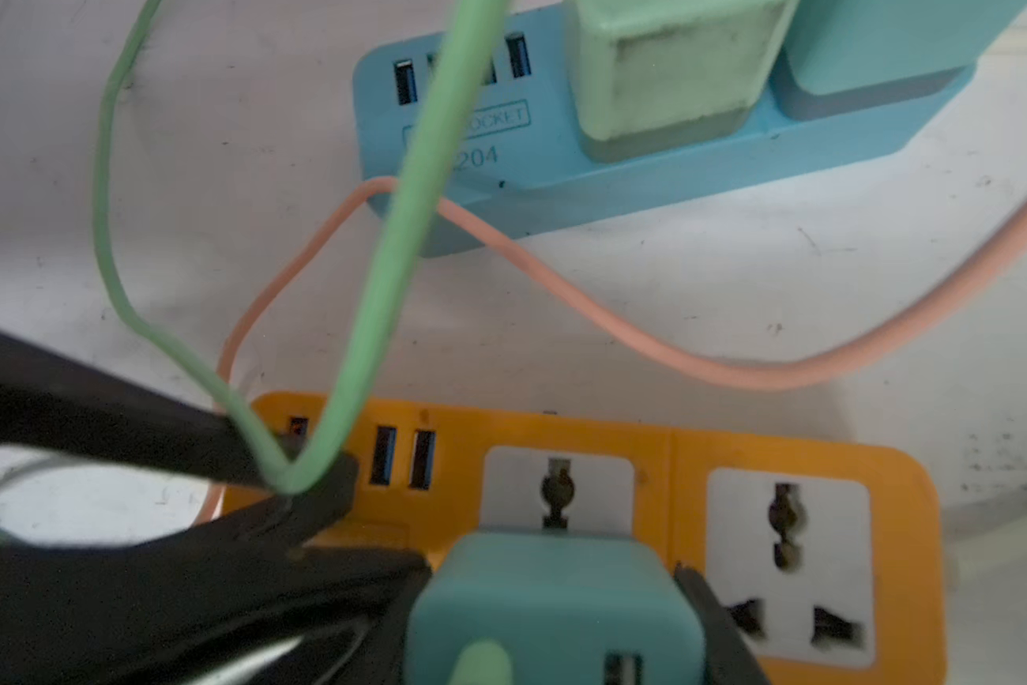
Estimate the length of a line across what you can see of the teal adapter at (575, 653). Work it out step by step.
True span ≈ 4.0 cm
Opposite edges: (405, 653), (705, 653)
Span in the image = 705 - 405 = 300 px
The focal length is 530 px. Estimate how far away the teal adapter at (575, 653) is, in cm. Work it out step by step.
Distance = focal length * true span / span in the image = 530 * 4.0 / 300 = 7.1 cm
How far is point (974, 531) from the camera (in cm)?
13.8
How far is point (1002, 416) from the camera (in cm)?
14.3
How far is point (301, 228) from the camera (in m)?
0.171
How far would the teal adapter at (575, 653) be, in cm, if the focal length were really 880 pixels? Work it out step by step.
Distance = focal length * true span / span in the image = 880 * 4.0 / 300 = 11.7 cm
